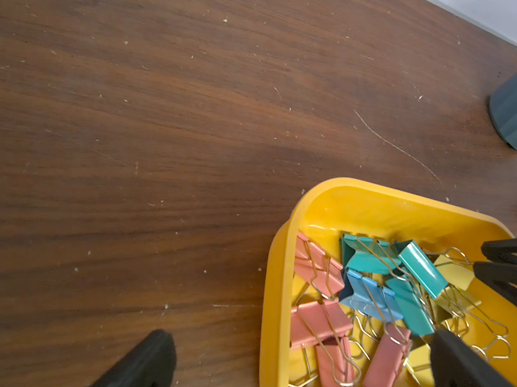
- Measure how far the pink clip at column 318, row 269 is from the gripper's fingertips. Report lengths in m. No need to be exact.
- about 0.13 m
